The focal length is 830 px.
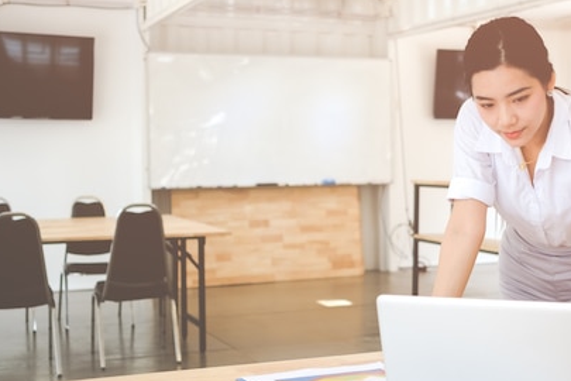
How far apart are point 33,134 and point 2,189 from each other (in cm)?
59

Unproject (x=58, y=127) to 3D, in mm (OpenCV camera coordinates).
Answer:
(-2179, -606, 8198)

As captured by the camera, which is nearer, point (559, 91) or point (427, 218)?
point (559, 91)

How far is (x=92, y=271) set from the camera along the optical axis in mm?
6268

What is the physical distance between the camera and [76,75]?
26.4 feet

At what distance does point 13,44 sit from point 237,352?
403 centimetres

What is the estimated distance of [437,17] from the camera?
7609mm

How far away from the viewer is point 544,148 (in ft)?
6.25

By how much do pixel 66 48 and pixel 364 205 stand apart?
3512mm

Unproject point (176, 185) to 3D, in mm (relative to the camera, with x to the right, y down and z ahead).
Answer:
(-1043, -48, 8146)

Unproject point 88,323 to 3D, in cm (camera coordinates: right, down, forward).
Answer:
(-150, 101, 648)

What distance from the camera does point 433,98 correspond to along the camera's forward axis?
937 centimetres

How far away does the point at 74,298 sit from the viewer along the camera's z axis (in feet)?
25.3

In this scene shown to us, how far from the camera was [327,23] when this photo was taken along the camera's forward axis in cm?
894

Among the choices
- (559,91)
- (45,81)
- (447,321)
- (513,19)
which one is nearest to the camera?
(447,321)

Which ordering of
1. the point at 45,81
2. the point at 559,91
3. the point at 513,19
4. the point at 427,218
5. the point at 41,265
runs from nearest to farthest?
the point at 513,19 < the point at 559,91 < the point at 41,265 < the point at 45,81 < the point at 427,218

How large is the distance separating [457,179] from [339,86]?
678cm

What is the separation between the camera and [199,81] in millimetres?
8184

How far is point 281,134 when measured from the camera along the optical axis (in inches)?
334

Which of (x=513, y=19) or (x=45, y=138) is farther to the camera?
(x=45, y=138)

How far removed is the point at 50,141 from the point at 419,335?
7.26 meters

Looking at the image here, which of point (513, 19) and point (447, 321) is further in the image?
point (513, 19)

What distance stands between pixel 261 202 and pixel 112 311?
214 cm
